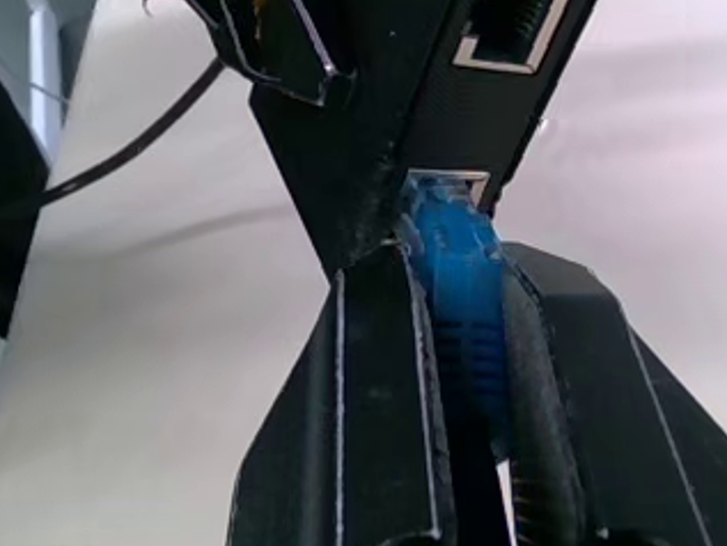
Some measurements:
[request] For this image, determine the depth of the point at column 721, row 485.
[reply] 63 millimetres or so.
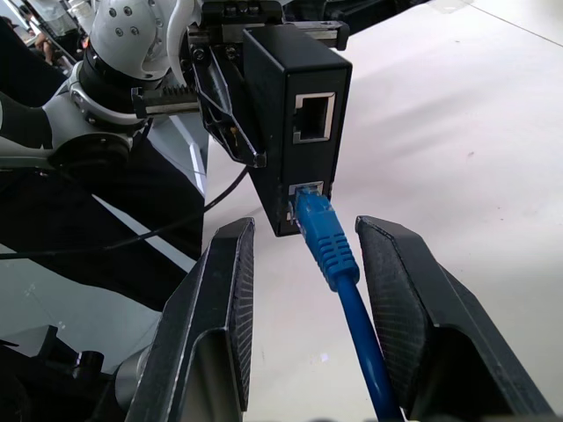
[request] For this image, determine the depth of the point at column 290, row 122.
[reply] 95 millimetres or so.
